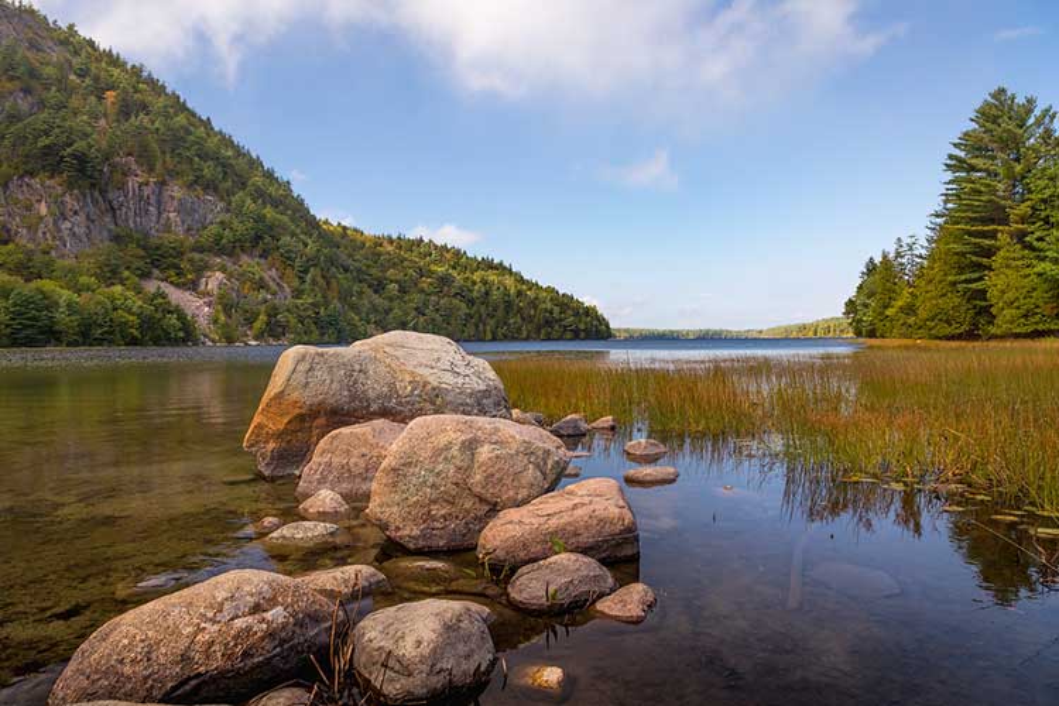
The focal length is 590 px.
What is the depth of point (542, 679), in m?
3.65
